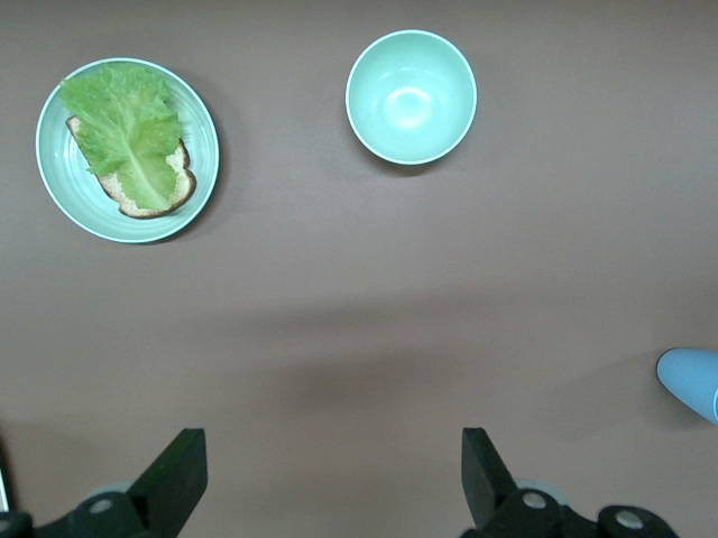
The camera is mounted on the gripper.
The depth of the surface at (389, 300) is 0.528 m.
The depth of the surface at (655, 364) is 0.544 m.
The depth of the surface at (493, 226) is 0.520 m.
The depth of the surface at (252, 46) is 0.491 m.
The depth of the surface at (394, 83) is 0.486 m.
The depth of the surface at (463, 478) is 0.147 m.
